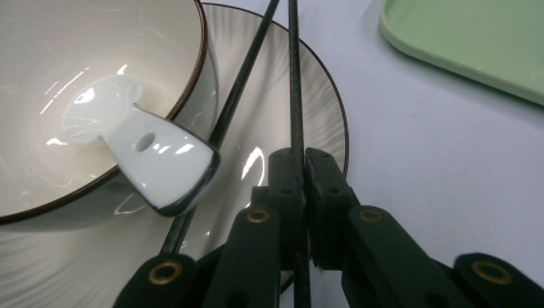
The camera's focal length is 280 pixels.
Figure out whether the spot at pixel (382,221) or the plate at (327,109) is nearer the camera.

The spot at pixel (382,221).

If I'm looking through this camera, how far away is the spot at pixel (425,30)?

18.6 centimeters.

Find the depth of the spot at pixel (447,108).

16.2 centimeters.

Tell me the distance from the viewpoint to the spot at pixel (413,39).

18.3 centimeters.

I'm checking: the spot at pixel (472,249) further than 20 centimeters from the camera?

Nope.

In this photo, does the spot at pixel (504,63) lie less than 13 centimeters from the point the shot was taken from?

Nope.

